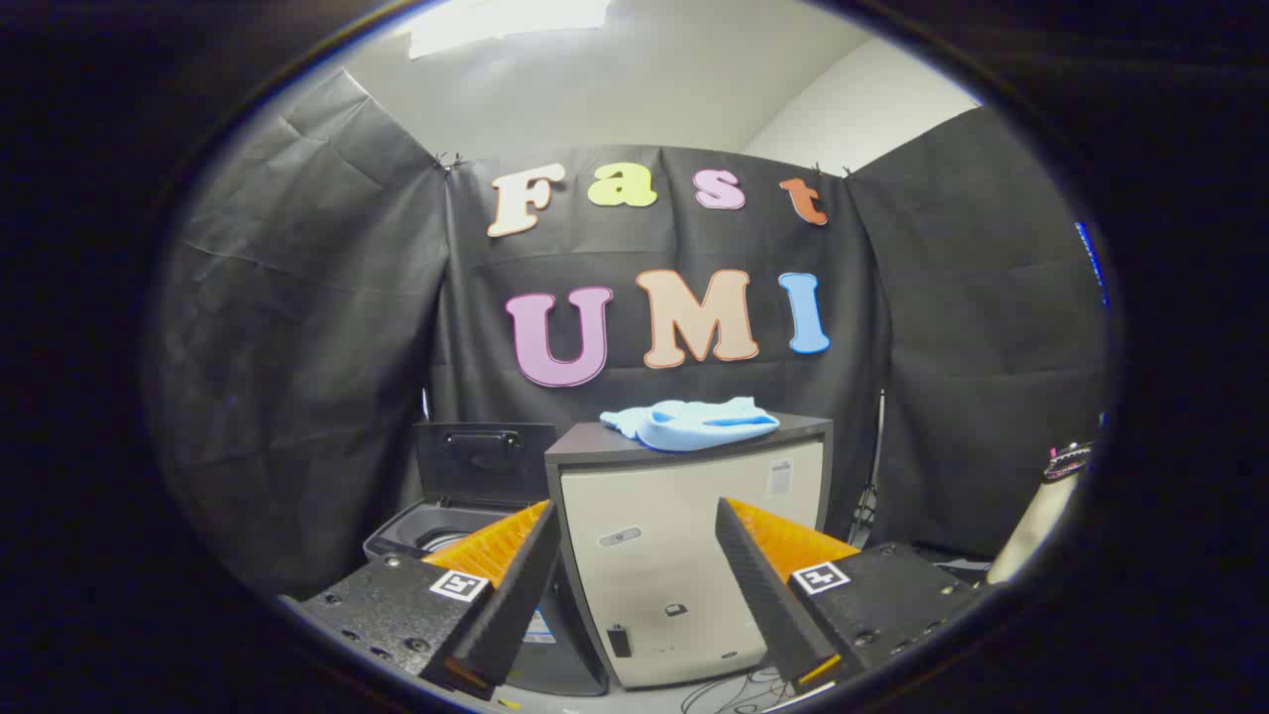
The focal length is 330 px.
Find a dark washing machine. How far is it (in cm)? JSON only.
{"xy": [482, 459], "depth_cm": 61.4}
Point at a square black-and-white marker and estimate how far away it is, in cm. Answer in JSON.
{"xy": [821, 576], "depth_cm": 6.2}
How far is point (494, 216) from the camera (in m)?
0.855
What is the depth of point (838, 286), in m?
0.976
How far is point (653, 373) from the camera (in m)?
0.873
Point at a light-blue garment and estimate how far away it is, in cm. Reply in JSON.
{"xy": [671, 424], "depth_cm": 35.1}
